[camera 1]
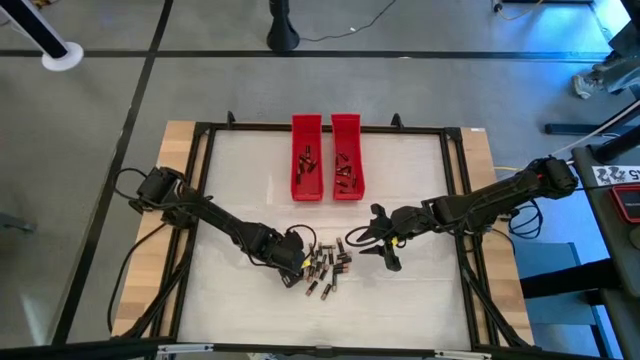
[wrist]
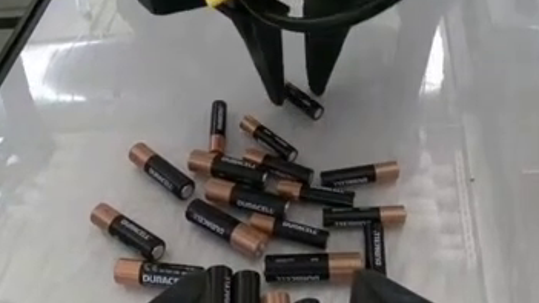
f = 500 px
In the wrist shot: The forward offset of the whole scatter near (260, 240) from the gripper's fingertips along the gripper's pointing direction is 14.3 centimetres.
